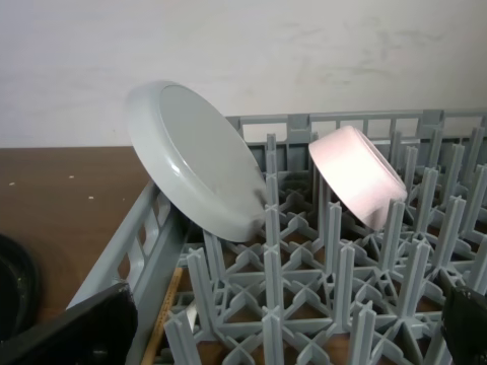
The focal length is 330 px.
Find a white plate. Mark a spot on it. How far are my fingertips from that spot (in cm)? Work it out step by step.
Where the fingertips would meet: at (289, 302), depth ~ 9.5 cm
White plate: at (193, 151), depth ~ 27.9 cm
Ahead = object depth - fingertip depth = 27.9 - 9.5 = 18.4 cm
Right of the fingertips ~ -8.2 cm
Down from the fingertips ~ -6.1 cm
Straight-line distance = sqrt(ahead**2 + right**2 + down**2) = sqrt(18.4**2 + (-8.2)**2 + (-6.1)**2) = 21.0 cm
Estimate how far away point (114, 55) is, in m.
0.557
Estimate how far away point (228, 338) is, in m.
0.249
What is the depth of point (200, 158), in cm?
28.3
